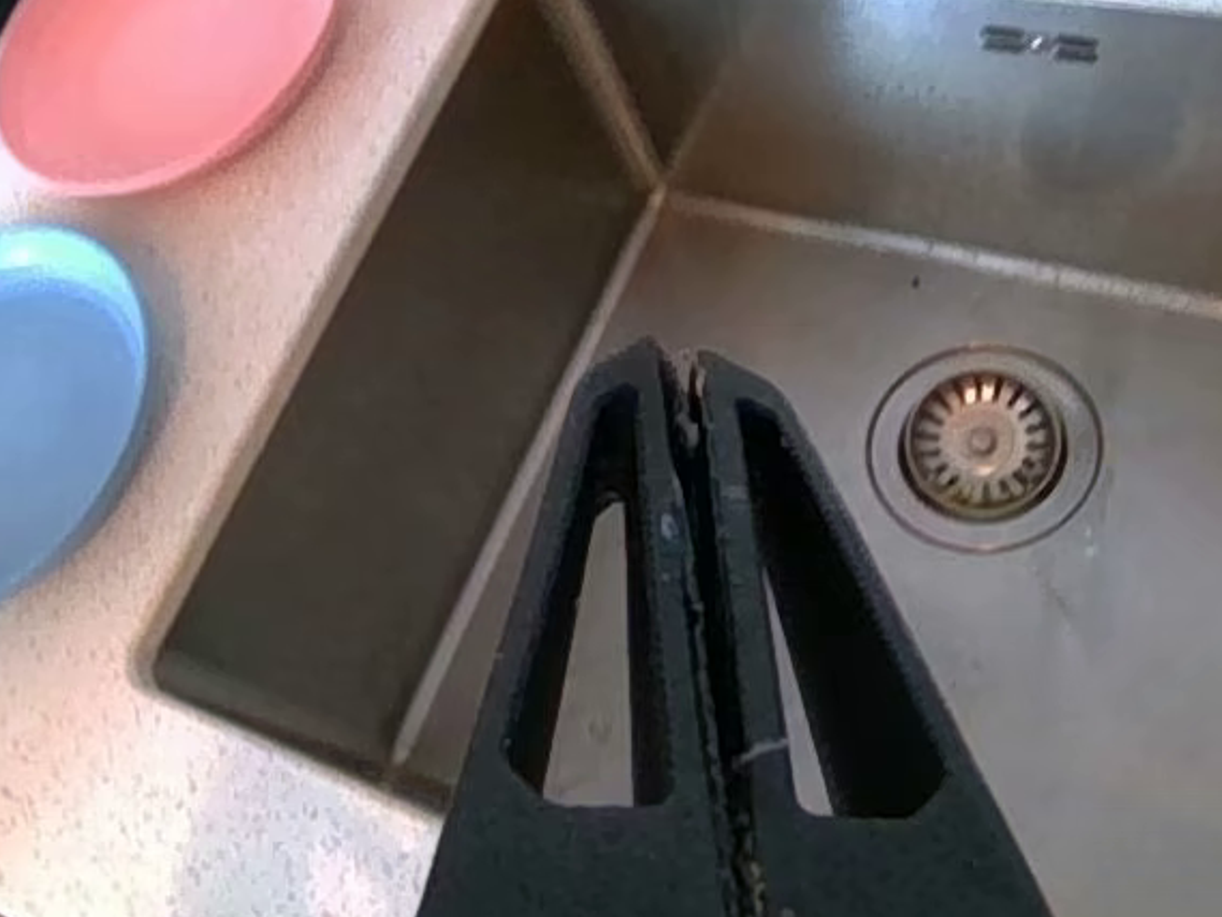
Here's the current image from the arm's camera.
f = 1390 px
**will need to grip the round drain at pixel [986, 417], how wide is it
Tell me briefly.**
Best guess: 11cm.

**Estimate the true distance between the pink plate at pixel [175, 13] and the round drain at pixel [986, 417]. Tell me briefly.**
47cm or so.

